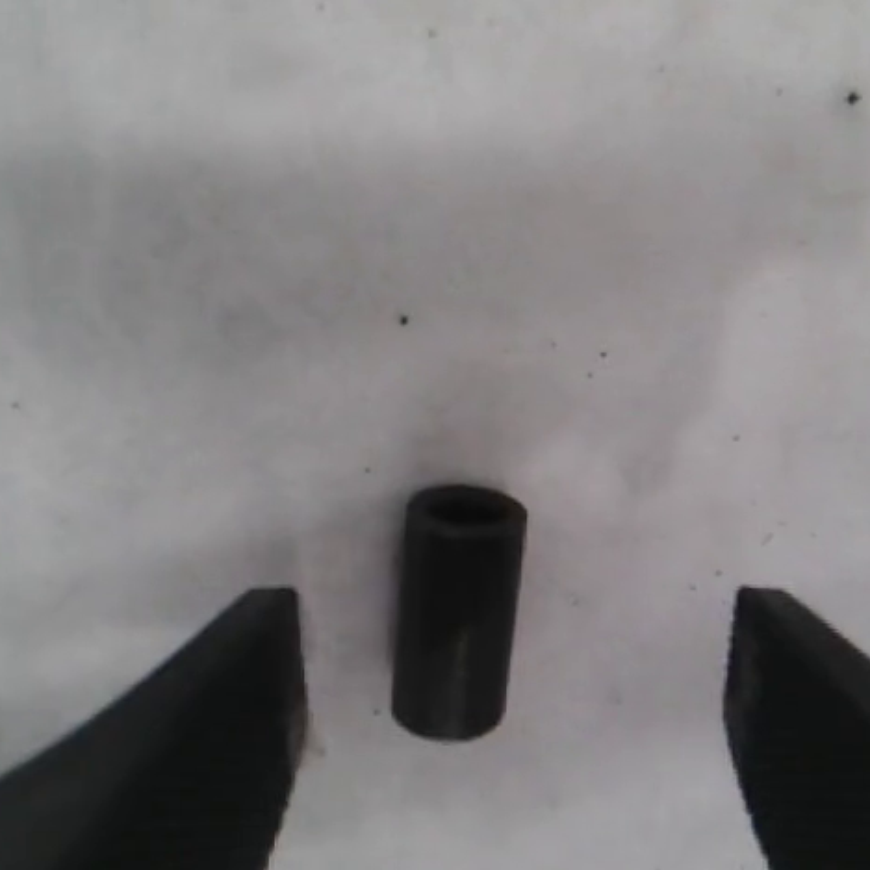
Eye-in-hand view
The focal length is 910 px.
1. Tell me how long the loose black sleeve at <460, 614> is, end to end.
About 3.7 cm, I think.
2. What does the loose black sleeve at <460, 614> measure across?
Something like 1.8 cm.
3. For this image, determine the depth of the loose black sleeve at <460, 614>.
Somewhere near 12.8 cm.
